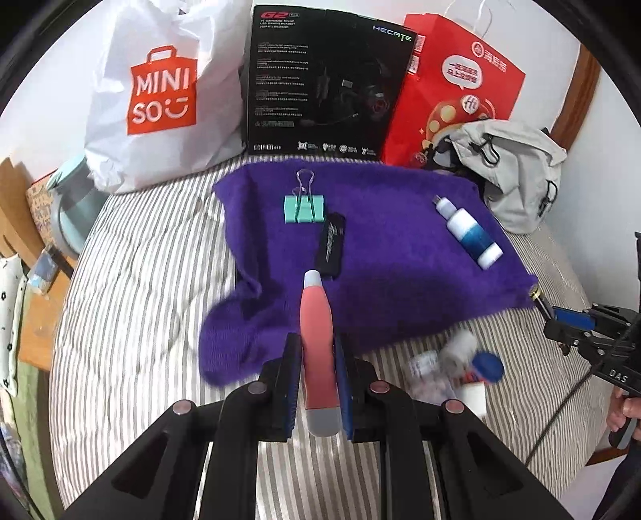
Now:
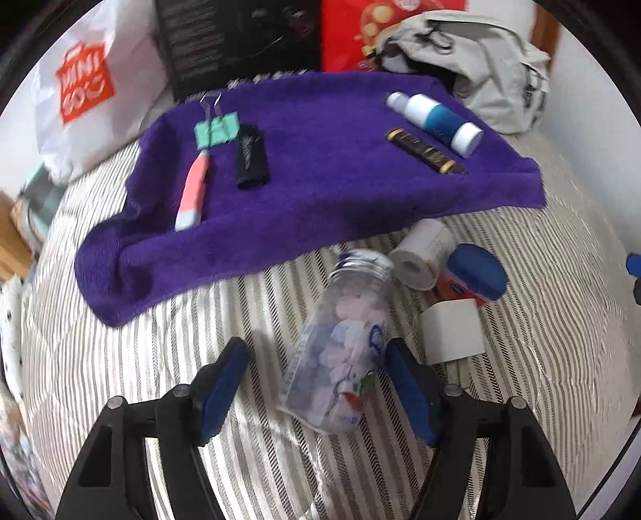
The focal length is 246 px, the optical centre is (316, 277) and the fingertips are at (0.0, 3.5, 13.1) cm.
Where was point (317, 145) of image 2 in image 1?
[384, 244]
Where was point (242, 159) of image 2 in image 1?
[324, 248]
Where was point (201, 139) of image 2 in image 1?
[289, 212]
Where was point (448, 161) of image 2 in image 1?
[476, 275]
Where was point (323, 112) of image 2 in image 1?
[386, 206]
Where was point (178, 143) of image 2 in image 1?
[260, 204]
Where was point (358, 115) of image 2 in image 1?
[414, 214]
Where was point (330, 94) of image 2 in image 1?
[392, 186]
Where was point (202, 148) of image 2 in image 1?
[289, 221]
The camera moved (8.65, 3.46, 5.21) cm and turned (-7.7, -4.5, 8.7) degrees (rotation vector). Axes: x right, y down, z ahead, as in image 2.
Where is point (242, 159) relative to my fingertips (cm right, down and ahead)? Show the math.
Match in image 1: (324, 248)
Lens distortion: too large to triangulate
Depth by eye: about 16.6 cm
Right of the camera: about -5.7 cm
Down from the camera: about -9.0 cm
Offset = (right, down, depth) - fingertips = (-5.7, -9.0, 16.6) - (0.0, 3.5, 13.1) = (-5.7, -12.5, 3.5) cm
Would the fingertips close on that exact spot? no
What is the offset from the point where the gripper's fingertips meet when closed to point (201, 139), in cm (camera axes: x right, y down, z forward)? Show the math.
Match in image 1: (289, 212)
Lens distortion: too large to triangulate
Depth by eye: about 18.9 cm
Right of the camera: about -11.0 cm
Down from the camera: about -13.3 cm
Offset = (right, down, depth) - fingertips = (-11.0, -13.3, 18.9) - (0.0, 3.5, 13.1) = (-11.0, -16.8, 5.8) cm
Would the fingertips close on that exact spot? no
